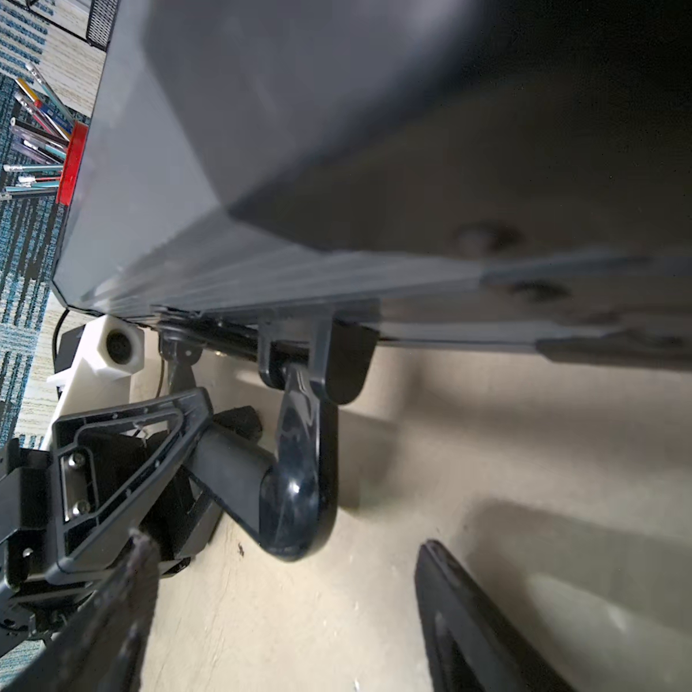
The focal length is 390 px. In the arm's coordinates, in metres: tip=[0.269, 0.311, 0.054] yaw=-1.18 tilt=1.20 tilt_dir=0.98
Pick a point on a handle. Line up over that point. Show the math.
Handle: pixel (296, 478)
Spot straight below the gripper: (406, 560)
Gap right in the picture ≈ -0.009 m
Gap up in the picture ≈ 0.021 m
Picture right, in the arm's axes = (cos(yaw), sin(yaw)) = (cos(-1.18), sin(-1.18)) = (0.381, -0.925)
Picture up, in the arm's axes = (-sin(yaw), cos(yaw)) = (0.925, 0.381)
Move = gap right × picture right + gap up × picture up = -0.009 × (0.381, -0.925) + 0.021 × (0.925, 0.381) = (0.016, 0.016) m
New position = tip + move = (0.269, 0.311) + (0.016, 0.016) = (0.285, 0.327) m
Length of the move = √(0.016² + 0.016²) = 0.023 m
Already lined up (within 0.02 m)? 0.023 ≥ 0.02, so no
